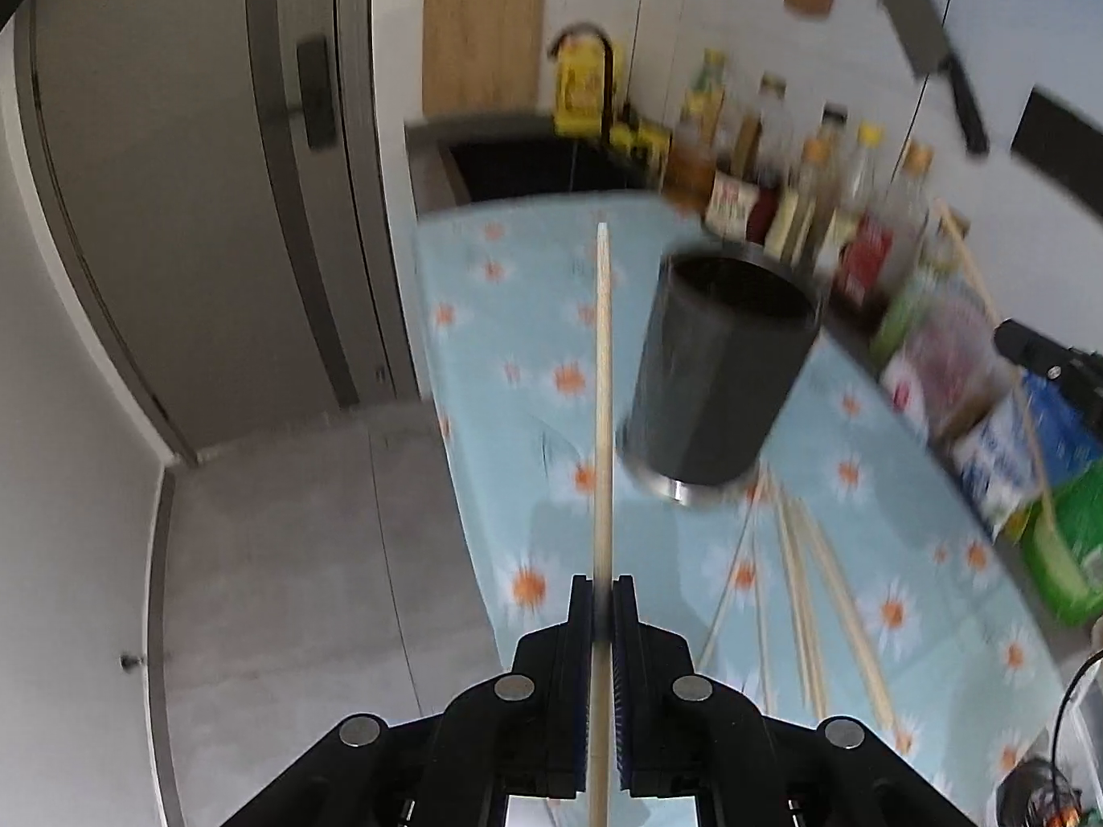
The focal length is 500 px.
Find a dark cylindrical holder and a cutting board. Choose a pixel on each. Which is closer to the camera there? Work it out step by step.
Dark cylindrical holder: pixel (735, 325), depth ≈ 25.0 cm
Cutting board: pixel (480, 56), depth ≈ 76.4 cm
Comparison: 25.0 < 76.4
Answer: dark cylindrical holder
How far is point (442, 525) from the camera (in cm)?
131.1
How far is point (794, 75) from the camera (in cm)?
52.1
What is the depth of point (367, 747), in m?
0.061
